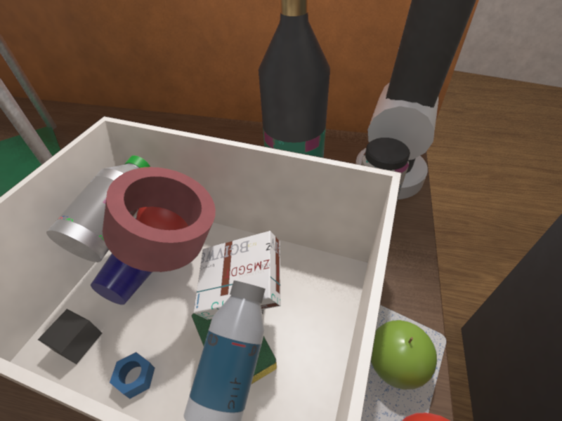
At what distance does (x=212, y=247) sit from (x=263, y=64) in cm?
22.1

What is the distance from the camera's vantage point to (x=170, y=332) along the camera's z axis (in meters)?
0.42

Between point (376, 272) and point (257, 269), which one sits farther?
point (257, 269)

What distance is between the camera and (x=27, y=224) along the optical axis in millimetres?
384

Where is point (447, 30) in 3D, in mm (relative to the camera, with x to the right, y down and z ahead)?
(197, -213, 393)

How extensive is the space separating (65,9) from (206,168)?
53.1cm

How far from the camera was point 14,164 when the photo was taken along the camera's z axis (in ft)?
2.17

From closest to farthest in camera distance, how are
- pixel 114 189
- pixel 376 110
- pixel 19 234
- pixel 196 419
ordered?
pixel 196 419 < pixel 114 189 < pixel 19 234 < pixel 376 110

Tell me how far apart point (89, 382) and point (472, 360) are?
114.1 centimetres

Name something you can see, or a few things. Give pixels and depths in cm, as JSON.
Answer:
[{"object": "block", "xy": [71, 336], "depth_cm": 38.1}, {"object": "bottle", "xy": [294, 85], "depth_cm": 37.6}, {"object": "box", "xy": [242, 266], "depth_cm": 33.8}]

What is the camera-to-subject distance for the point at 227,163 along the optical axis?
1.424 ft

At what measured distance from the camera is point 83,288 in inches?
18.47

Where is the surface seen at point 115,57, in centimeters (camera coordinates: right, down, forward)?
(-36.2, -33.6, 72.7)

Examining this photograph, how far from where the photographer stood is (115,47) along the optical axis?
27.94 inches

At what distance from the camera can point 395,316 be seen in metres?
0.43

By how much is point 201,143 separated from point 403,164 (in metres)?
0.27

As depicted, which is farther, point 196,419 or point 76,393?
point 196,419

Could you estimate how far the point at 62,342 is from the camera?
37.7cm
